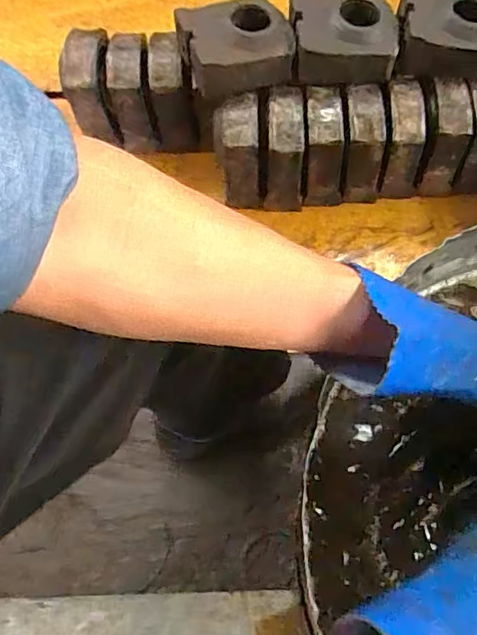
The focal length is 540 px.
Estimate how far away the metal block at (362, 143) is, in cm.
104.9
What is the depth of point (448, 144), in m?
1.016
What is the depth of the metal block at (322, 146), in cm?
101.1
